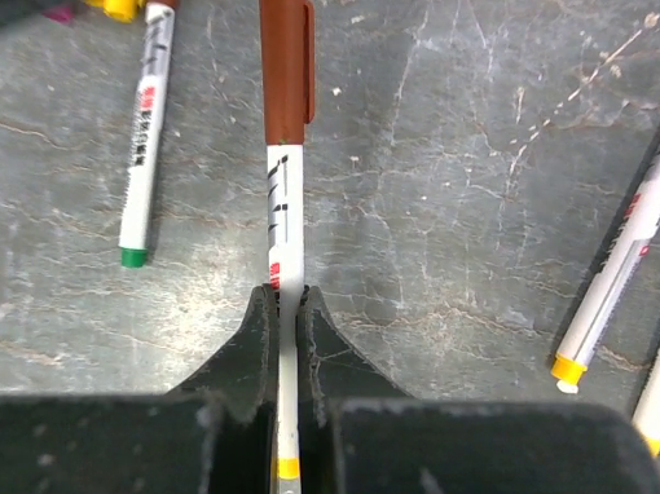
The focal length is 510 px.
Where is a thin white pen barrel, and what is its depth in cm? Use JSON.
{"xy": [149, 106], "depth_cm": 18.9}
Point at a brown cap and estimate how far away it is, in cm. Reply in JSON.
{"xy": [287, 13], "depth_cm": 13.1}
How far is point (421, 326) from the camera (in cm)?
18.7
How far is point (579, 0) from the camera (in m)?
0.174
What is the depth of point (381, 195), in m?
0.187
